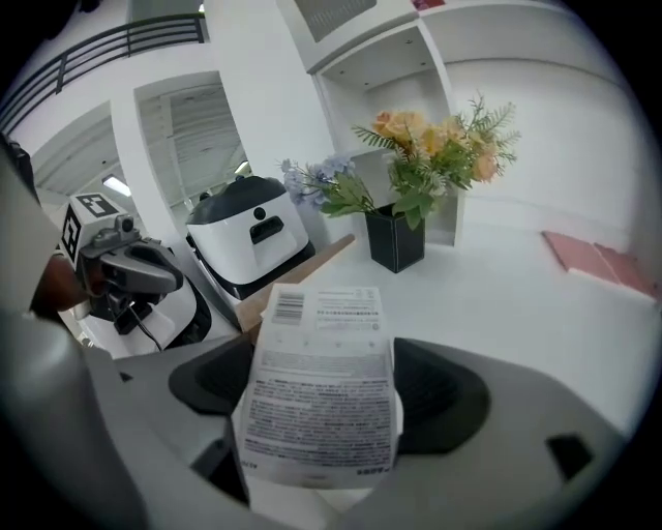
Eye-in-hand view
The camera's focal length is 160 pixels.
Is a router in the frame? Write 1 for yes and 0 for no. 0
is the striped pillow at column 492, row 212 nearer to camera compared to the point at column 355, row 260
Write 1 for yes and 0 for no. striped pillow not visible
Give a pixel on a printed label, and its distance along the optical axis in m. column 320, row 383, 0.07 metres
